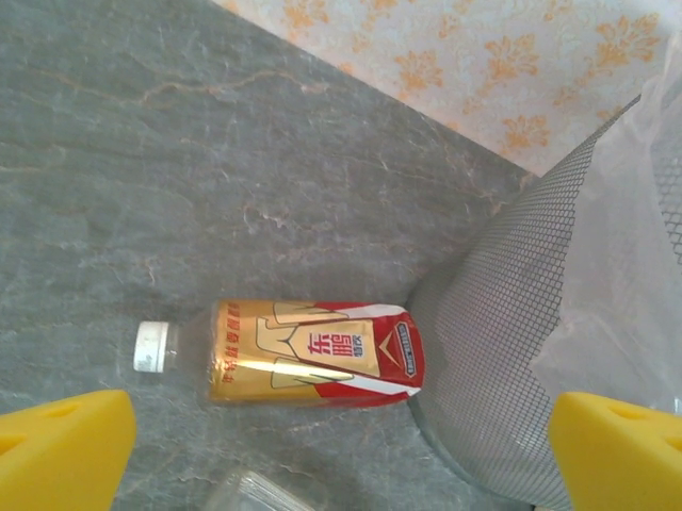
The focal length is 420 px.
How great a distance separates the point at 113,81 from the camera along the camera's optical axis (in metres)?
0.358

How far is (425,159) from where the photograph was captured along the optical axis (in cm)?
45.7

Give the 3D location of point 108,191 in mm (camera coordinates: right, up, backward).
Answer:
(-174, 50, -318)

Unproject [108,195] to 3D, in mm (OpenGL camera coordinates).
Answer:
(-173, 47, -317)

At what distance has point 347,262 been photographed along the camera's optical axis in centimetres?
36.8

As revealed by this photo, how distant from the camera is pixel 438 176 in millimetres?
453

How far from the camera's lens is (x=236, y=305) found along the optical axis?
0.262 metres

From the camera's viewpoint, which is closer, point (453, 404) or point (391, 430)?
point (453, 404)

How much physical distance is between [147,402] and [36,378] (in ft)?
0.218

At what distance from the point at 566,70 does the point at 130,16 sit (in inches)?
16.76

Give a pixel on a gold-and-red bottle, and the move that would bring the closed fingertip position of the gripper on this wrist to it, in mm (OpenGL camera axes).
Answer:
(309, 355), offset (-17, -25, -162)

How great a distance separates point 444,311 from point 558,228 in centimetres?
11.4

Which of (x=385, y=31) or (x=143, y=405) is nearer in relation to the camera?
(x=143, y=405)

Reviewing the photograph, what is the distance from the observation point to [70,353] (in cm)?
26.6

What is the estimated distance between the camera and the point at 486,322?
0.882 feet

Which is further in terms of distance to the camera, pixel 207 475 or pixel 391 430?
pixel 391 430

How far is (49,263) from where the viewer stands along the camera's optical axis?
283mm

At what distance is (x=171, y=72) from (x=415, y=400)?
0.358 metres
